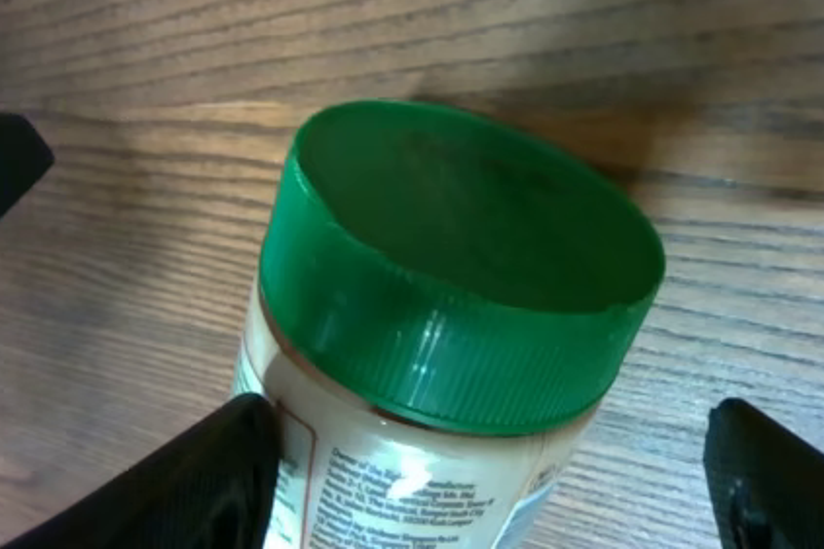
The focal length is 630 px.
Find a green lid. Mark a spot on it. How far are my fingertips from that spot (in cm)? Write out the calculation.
Where the fingertips would meet: pixel (495, 427), depth ≈ 9.5 cm
Green lid: pixel (460, 257), depth ≈ 8.5 cm
Ahead = object depth - fingertip depth = 8.5 - 9.5 = -1.0 cm
Right of the fingertips ≈ -0.5 cm
Down from the fingertips ≈ -2.6 cm
Straight-line distance = √(ahead² + right² + down²) = √((-1.0)² + (-0.5)² + (-2.6)²) = 2.8 cm
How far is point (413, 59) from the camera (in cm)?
14.5
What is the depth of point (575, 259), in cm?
9.7
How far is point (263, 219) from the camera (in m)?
0.178
